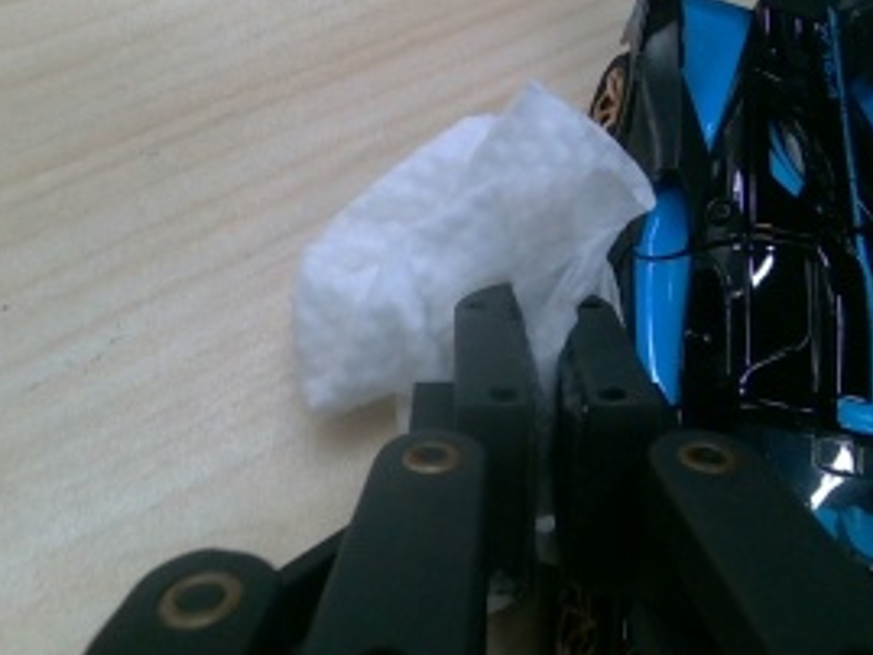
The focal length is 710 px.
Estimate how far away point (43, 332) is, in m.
0.114
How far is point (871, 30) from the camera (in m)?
0.124
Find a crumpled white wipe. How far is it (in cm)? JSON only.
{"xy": [452, 238], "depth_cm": 9.5}
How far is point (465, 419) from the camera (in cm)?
7.3
